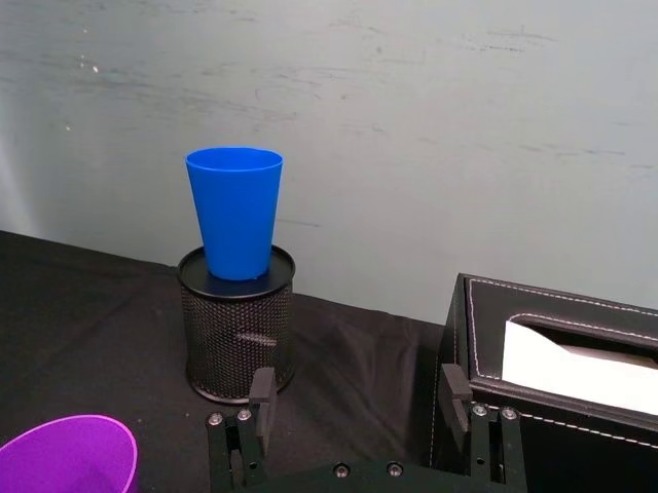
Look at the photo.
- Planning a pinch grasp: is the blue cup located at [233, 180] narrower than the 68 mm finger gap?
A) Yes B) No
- A
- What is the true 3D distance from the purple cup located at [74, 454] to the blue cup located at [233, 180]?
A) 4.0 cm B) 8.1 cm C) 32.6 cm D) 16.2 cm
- D
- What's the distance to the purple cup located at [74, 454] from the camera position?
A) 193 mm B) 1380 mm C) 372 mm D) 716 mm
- A
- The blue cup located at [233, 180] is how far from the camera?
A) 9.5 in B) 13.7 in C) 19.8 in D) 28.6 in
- A
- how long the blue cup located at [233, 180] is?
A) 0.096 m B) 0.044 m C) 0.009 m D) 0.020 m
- A
